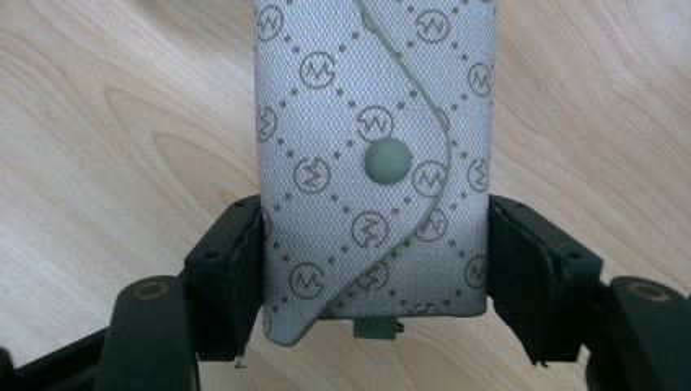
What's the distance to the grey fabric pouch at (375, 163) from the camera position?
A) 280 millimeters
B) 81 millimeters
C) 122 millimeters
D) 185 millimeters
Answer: B
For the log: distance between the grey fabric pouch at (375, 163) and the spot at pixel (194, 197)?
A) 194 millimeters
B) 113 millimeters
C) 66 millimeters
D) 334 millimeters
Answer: B
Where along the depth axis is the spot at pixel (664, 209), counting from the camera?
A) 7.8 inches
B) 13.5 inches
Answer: A
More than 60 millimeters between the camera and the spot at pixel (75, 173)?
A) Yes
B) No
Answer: A
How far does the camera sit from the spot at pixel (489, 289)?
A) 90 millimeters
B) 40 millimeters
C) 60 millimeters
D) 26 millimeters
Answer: A
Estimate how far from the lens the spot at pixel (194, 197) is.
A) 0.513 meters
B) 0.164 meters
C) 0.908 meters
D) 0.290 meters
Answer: B
